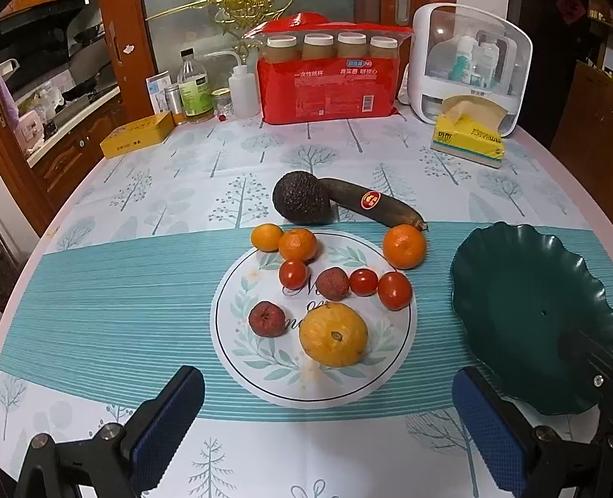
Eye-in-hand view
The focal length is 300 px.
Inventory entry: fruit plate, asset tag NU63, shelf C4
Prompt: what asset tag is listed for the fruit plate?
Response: NU63

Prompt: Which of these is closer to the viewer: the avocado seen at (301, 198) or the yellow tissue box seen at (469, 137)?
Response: the avocado

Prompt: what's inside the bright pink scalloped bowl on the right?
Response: The scalloped bowl on the right is dark green, not pink, and it's empty.

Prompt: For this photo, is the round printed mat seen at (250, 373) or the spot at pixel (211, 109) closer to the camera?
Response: the round printed mat seen at (250, 373)

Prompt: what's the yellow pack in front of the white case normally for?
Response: It holds tissues, which people pull out for wiping hands, faces or spills.

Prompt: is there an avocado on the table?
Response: Yes, there's a dark avocado on the table.

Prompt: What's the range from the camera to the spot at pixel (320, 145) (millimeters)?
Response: 509 millimetres

